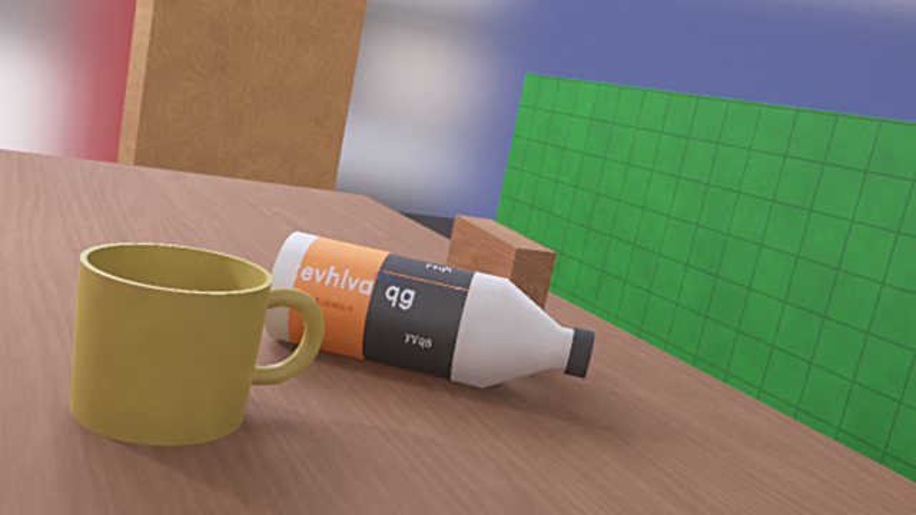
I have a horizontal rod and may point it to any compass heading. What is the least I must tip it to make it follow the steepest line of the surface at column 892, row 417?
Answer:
90°
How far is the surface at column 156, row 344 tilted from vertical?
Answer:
2°
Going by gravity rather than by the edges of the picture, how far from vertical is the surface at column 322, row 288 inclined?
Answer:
21°
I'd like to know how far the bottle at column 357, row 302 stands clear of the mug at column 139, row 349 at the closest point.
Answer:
63 mm
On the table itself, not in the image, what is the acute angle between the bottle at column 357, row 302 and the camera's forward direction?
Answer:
84°
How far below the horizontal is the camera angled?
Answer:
11°
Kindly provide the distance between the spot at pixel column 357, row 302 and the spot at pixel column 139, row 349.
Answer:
163 mm
